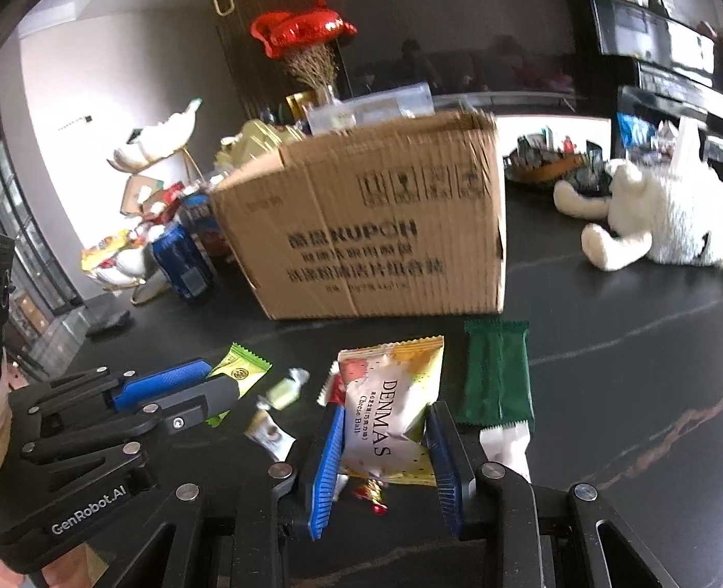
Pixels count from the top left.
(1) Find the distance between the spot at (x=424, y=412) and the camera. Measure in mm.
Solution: 108 mm
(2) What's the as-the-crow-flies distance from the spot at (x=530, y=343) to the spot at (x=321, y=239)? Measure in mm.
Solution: 184 mm
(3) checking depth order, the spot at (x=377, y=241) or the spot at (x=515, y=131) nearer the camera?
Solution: the spot at (x=377, y=241)
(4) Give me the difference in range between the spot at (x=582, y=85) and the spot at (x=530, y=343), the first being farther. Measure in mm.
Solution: 862 mm
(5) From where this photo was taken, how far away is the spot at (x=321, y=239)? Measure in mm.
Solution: 243 mm
